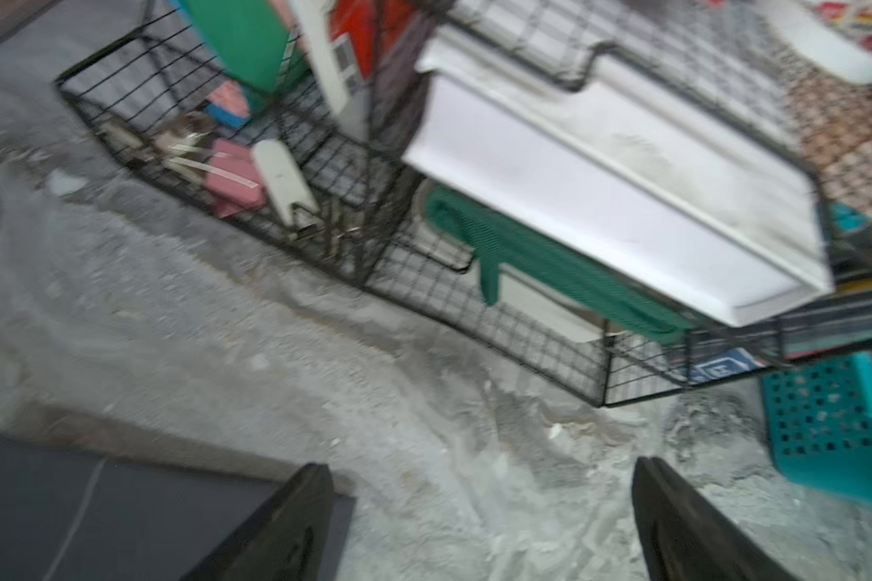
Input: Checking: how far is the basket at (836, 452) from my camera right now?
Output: about 26.5 cm
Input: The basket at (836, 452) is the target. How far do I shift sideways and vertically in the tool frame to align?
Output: 26.3 cm right, then 14.6 cm down
